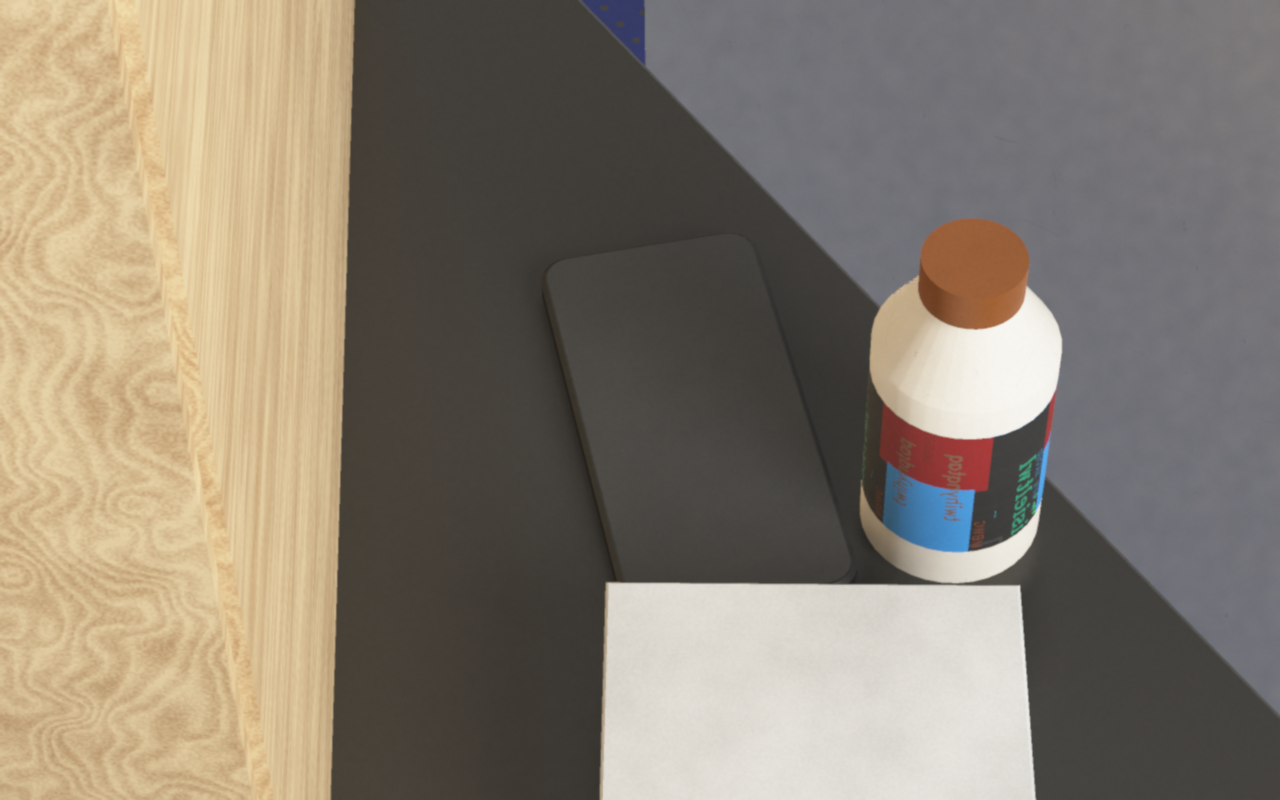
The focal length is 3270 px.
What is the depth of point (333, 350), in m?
0.990
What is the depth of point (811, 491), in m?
0.984
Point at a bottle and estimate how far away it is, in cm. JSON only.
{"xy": [959, 408], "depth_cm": 91.1}
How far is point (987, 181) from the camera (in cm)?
153.6
